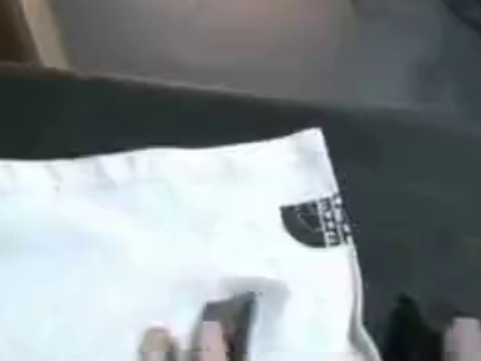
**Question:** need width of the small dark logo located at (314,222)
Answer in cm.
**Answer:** 2.4

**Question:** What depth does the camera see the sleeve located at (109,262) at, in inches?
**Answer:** 8.6

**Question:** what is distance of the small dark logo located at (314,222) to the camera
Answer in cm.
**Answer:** 23.6

